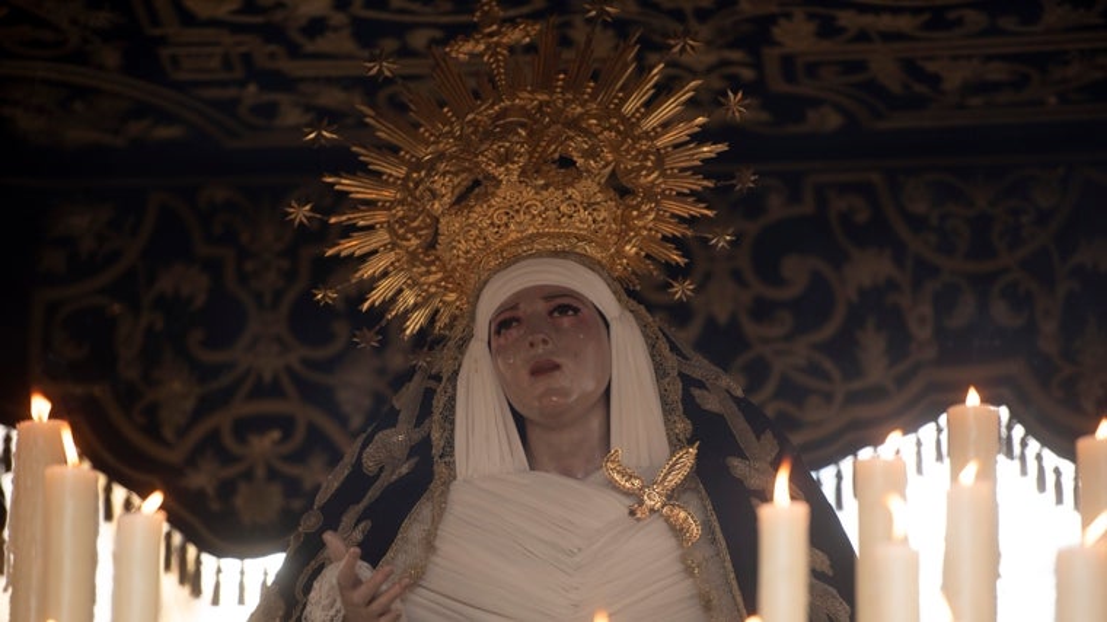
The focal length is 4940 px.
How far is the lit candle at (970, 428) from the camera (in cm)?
412.3
